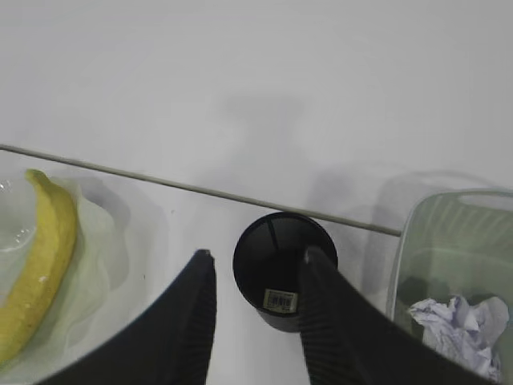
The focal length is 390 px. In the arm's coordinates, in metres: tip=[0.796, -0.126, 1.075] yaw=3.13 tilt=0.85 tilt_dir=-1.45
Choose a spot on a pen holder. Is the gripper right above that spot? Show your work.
Pen holder: at (276, 276)
Spot straight below the gripper: (286, 314)
Offset right in the picture ~ -0.013 m
Offset up in the picture ~ 0.044 m
Picture right, in the arm's axes = (cos(yaw), sin(yaw)) = (cos(3.13), sin(3.13)) = (-1.000, 0.012)
Picture up, in the arm's axes = (-sin(yaw), cos(yaw)) = (-0.012, -1.000)
Move = offset right * picture right + offset up * picture up = -0.013 * (-1.000, 0.012) + 0.044 * (-0.012, -1.000) = (0.012, -0.044) m
New position = tip + move = (0.796, -0.126) + (0.012, -0.044) = (0.808, -0.170) m
Length of the move = sqrt(0.012**2 + (-0.044)**2) = 0.046 m
Lined up (within 0.02 m)? 0.046 >= 0.02, so no
